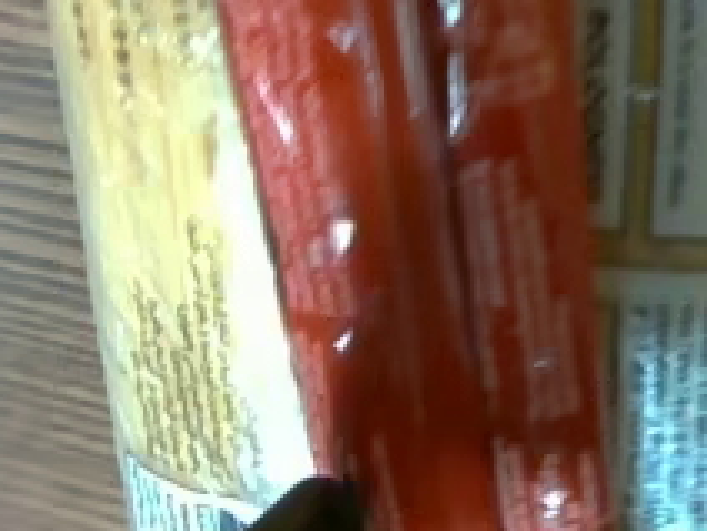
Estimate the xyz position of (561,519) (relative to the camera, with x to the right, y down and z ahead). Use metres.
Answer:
(0.018, 0.021, 0.092)

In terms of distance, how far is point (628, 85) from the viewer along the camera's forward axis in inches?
3.00

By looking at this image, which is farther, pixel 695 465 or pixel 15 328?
pixel 15 328

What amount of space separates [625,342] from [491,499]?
0.018m

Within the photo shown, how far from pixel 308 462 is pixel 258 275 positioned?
0.018 metres

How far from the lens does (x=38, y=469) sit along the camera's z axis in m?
0.185

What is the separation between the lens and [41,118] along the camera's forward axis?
0.153 metres

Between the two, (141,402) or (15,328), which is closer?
(141,402)

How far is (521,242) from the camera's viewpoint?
82 mm

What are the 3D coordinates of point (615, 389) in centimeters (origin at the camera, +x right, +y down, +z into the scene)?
(2.1, 1.0, 8.7)

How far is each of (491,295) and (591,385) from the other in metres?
0.011

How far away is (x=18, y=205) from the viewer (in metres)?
0.162

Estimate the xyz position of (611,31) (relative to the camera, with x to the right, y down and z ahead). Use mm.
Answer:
(18, -17, 75)

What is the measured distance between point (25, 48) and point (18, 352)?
0.049m

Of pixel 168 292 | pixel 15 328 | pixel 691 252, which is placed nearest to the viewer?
pixel 691 252

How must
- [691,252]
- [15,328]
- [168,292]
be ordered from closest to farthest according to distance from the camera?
[691,252] → [168,292] → [15,328]

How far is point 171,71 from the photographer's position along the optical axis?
91 millimetres

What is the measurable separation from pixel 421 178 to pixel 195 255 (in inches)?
1.01

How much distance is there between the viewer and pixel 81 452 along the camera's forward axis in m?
0.179

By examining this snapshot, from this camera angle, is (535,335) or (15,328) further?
(15,328)

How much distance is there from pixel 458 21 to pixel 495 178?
1.2cm

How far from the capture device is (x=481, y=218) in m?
0.082

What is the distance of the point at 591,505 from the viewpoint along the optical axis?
0.091 m
